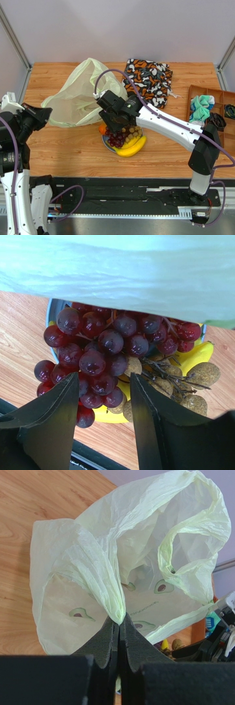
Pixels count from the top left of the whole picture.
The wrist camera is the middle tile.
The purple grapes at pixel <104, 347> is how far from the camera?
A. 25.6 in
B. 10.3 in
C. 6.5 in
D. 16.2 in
C. 6.5 in
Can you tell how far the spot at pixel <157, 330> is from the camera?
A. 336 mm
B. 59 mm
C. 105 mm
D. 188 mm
D. 188 mm
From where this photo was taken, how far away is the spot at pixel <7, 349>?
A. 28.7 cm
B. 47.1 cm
A. 28.7 cm
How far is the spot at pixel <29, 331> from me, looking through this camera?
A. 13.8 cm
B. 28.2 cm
B. 28.2 cm
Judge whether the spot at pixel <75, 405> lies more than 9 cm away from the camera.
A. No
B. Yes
B. Yes
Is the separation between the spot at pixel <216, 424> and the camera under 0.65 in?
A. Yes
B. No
B. No
